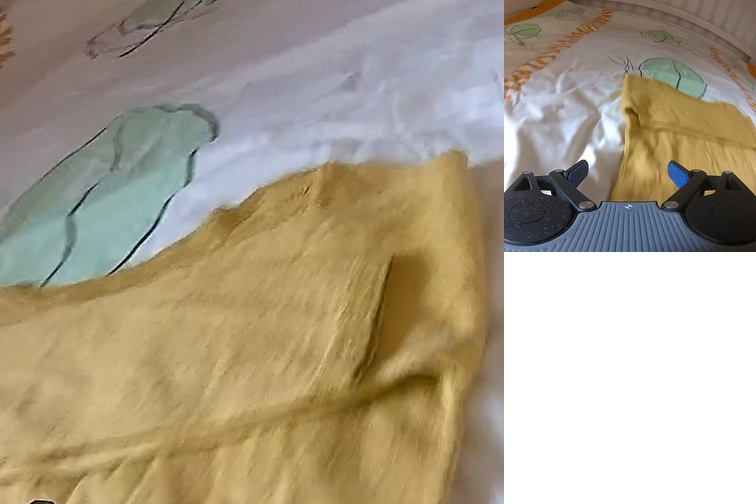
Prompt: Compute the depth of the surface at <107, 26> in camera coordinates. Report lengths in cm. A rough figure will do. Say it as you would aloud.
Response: Ninety-one centimetres.

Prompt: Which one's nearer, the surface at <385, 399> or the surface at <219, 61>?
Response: The surface at <385, 399>.

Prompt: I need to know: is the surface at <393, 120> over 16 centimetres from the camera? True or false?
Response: True.

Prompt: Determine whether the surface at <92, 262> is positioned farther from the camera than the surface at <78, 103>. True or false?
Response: False.

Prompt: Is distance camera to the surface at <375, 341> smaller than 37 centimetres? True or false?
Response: True.

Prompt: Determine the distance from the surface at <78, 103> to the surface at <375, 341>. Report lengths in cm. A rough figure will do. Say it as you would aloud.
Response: Fifty-four centimetres.

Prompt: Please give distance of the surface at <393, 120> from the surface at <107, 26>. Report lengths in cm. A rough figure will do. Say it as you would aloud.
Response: Sixty-four centimetres.

